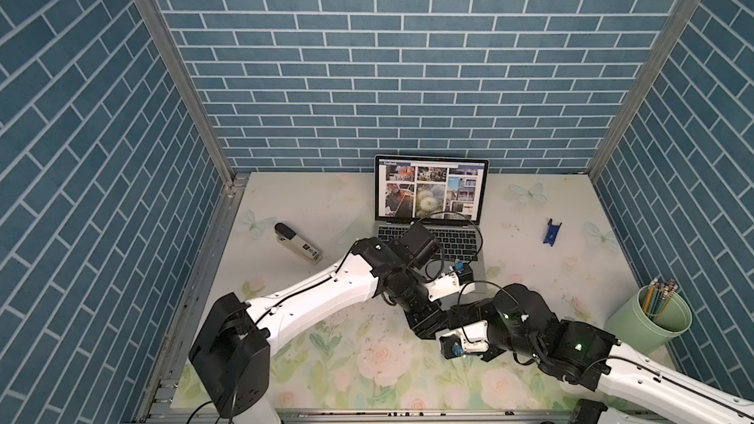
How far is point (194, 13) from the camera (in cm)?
87.6
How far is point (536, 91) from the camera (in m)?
1.033
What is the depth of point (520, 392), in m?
0.825
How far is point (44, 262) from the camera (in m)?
0.605
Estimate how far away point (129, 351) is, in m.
0.805
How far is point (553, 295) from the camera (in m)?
1.001
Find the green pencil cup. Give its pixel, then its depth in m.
(632, 326), 0.780 m
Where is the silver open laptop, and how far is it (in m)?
(446, 194), 1.049 m
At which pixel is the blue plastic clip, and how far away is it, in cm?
(553, 229), 108.1 cm
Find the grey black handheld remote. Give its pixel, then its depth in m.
(285, 235), 1.020 m
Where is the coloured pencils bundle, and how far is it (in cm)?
(659, 293), 78.2 cm
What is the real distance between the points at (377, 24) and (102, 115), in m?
0.599
